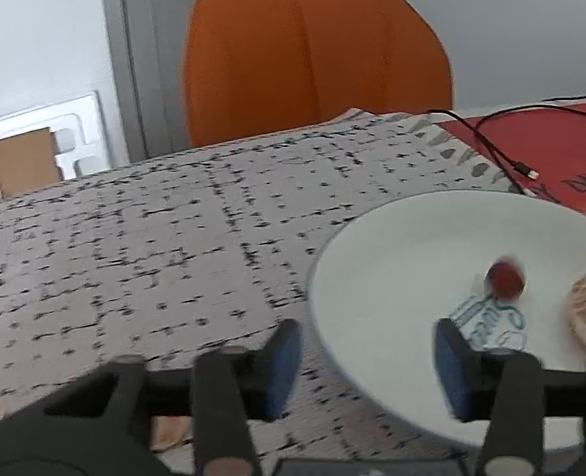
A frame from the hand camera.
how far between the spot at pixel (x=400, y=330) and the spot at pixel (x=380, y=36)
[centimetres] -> Just about 66.7 centimetres.
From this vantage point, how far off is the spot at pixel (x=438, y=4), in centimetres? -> 116.3 centimetres or so.
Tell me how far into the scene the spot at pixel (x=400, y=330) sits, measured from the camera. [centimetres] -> It's roughly 26.0 centimetres from the lens.
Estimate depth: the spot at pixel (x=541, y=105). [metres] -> The camera is 0.580 metres from the spot at pixel (x=541, y=105).
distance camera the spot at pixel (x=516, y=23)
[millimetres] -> Depth: 922 millimetres.
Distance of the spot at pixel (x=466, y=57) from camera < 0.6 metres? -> no
